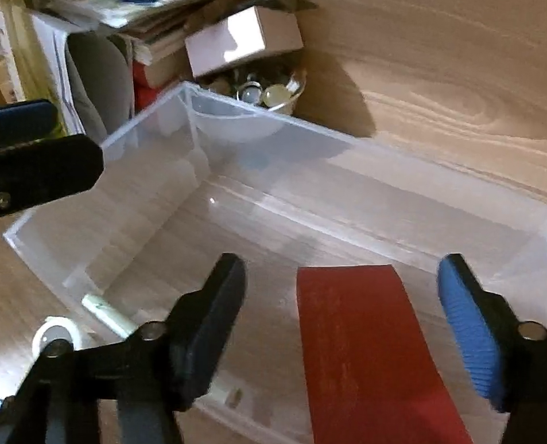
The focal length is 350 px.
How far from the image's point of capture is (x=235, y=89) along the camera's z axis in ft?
0.869

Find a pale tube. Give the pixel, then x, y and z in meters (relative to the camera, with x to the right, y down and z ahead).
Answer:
[107,316], at (-0.100, 0.058, 0.189)

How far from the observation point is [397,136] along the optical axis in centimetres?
30.3

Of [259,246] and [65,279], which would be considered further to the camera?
[259,246]

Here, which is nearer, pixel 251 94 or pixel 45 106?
pixel 45 106

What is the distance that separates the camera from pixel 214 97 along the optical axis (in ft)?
0.750

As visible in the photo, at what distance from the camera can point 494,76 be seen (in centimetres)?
21.8

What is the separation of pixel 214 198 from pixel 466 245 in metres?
0.185

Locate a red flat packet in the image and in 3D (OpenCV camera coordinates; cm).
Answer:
[374, 365], at (3.8, 6.0, 13.3)

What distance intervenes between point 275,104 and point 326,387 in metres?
0.204

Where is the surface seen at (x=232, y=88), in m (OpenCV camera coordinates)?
(-0.035, -0.104, 0.266)

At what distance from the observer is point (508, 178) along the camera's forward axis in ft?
0.878

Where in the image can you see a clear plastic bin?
(546,250)

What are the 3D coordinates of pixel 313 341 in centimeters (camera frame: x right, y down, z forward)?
(1.6, 5.2, 14.9)

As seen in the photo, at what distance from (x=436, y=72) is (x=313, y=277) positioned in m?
0.192

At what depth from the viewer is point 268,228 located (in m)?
0.251

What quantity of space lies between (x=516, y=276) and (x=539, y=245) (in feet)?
0.094

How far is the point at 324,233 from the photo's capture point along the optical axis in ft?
0.806

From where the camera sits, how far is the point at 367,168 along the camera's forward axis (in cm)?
20.2

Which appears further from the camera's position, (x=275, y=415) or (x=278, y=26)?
(x=278, y=26)
